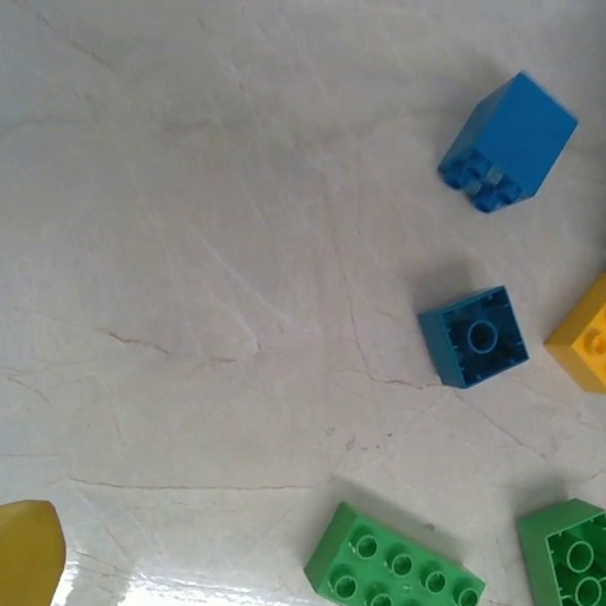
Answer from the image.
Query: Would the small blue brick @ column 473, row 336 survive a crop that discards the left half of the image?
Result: yes
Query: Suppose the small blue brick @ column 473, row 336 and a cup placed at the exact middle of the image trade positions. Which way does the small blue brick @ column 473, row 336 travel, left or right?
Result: left
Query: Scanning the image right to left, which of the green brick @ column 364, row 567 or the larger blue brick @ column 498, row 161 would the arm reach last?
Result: the green brick
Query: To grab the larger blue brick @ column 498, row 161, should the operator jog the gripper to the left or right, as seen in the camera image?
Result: right
